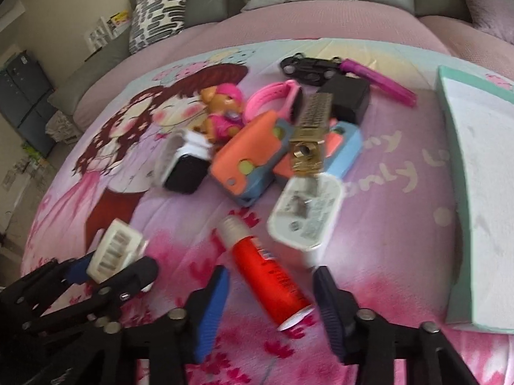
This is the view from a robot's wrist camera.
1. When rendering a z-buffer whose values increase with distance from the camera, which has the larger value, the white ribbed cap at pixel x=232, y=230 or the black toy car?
The black toy car.
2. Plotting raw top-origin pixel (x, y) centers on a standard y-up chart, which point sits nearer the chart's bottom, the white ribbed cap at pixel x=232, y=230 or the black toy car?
The black toy car.
